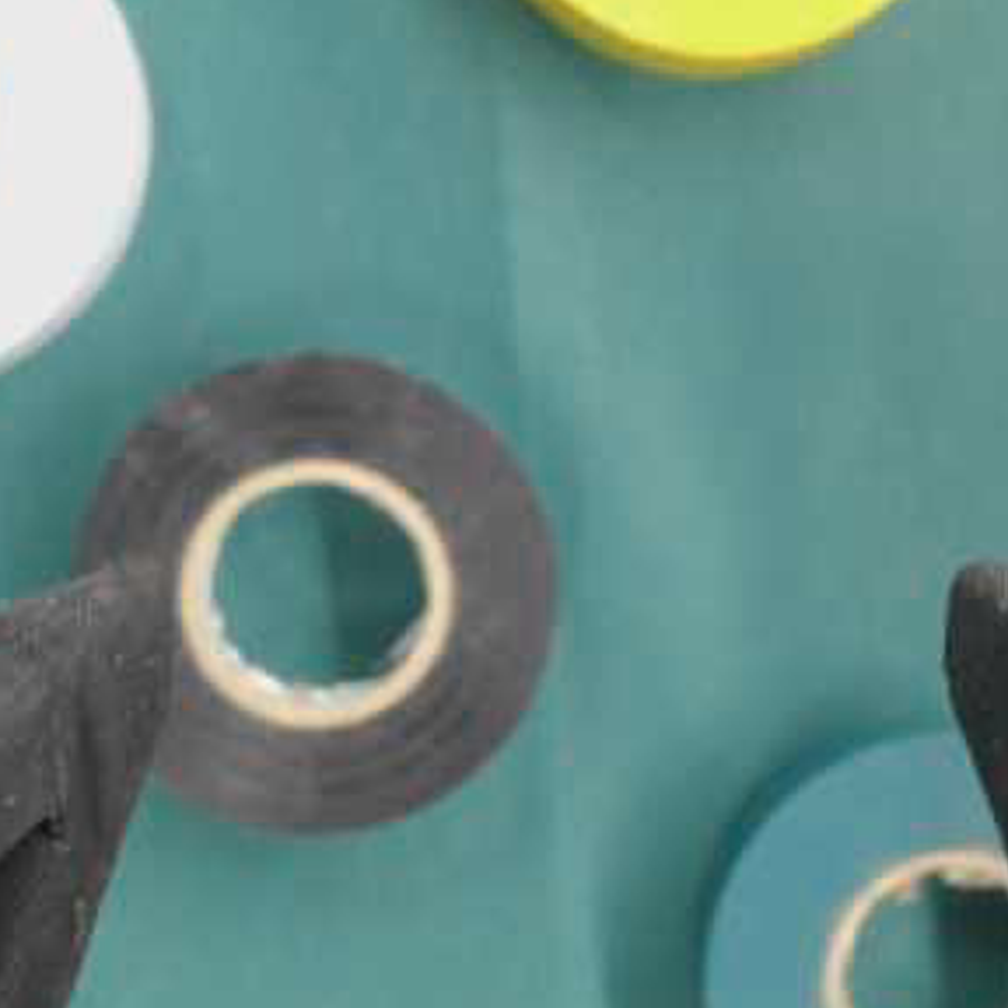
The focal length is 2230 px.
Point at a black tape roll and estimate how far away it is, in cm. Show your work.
Pixel: (306, 761)
Endpoints: (254, 366), (406, 810)
Apparent size = √((406 − 254)² + (810 − 366)²) = 469 px
True size ≈ 6.4 cm
Distance = focal length × true size / apparent size = 2230 × 6.4 / 469 = 30.4 cm
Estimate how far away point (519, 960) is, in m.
0.326
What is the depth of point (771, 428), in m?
0.326
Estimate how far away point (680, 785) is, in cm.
32.7
